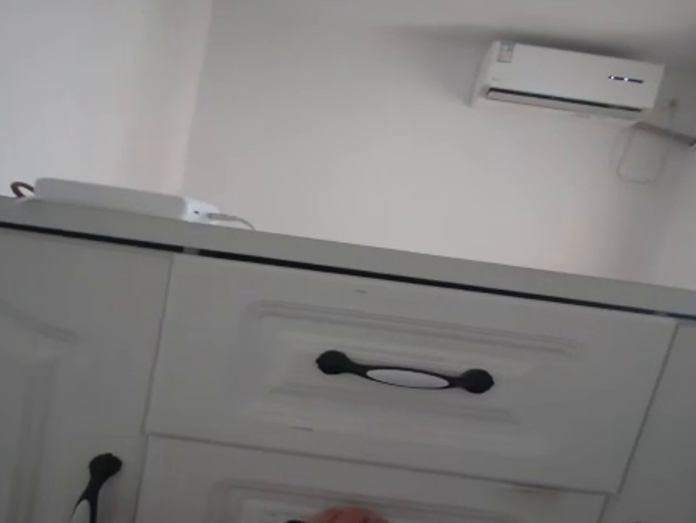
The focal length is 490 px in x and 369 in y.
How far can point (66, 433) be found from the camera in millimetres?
396

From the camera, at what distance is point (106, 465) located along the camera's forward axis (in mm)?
389

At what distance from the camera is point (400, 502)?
37.4cm

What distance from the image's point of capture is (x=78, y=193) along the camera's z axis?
44.3 centimetres

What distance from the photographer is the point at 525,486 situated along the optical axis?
1.226 ft

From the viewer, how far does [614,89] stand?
8.230 ft

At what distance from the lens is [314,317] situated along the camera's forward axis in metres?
0.381

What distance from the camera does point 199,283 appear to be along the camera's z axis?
1.280ft

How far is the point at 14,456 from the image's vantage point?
0.398m
